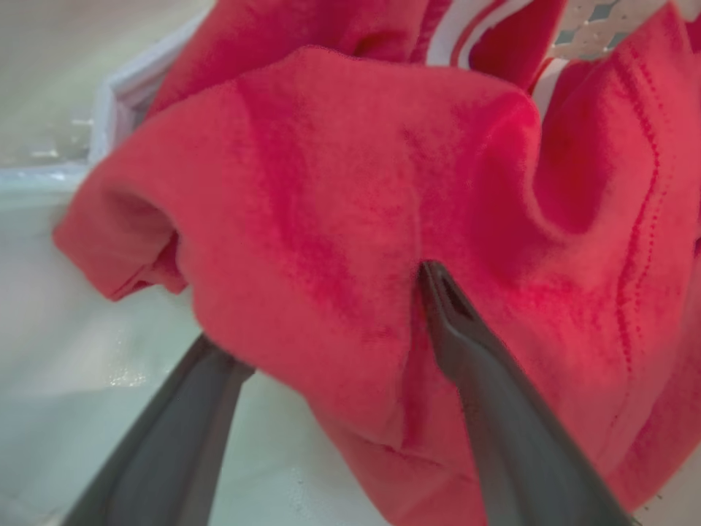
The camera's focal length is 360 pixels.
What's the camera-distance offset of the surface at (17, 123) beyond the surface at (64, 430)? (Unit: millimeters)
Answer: 51
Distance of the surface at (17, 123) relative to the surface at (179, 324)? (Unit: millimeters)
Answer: 142
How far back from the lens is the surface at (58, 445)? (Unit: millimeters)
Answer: 112
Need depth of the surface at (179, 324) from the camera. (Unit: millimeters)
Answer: 135
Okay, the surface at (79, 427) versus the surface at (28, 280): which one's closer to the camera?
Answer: surface at (28, 280)
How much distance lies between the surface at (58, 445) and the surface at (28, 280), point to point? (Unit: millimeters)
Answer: 58
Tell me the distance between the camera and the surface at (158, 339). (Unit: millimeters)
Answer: 130
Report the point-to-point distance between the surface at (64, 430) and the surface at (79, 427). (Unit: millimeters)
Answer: 4
